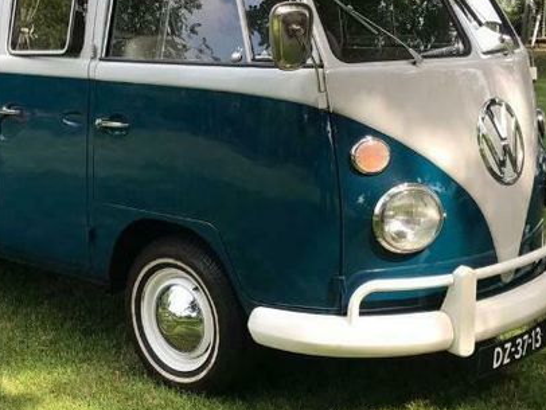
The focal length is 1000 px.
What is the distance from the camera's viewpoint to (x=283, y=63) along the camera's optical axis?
407cm

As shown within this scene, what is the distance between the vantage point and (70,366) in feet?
16.5

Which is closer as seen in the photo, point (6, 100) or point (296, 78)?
point (296, 78)

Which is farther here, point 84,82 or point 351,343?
point 84,82

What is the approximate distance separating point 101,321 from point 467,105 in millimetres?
2466

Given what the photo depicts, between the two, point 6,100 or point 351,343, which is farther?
point 6,100

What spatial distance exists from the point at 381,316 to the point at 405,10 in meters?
1.43

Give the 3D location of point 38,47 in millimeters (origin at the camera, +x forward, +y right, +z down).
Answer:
(5159, -1233, -829)

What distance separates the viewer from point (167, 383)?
15.8ft

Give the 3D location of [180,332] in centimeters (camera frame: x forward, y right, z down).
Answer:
(476, -44, 61)

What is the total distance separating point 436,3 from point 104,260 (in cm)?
203

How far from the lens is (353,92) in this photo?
4176 mm

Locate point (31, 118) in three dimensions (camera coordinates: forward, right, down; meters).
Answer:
(5.16, -1.27, -0.45)

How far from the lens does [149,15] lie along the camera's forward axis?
4.72 meters

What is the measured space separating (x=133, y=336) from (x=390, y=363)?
4.27ft

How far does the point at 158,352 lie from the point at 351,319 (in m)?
1.16

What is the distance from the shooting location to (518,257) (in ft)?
15.6

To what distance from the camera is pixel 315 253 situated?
4.22 metres

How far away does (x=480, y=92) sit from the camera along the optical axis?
4.58 meters

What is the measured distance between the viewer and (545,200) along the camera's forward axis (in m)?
5.10

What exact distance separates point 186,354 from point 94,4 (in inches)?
69.7
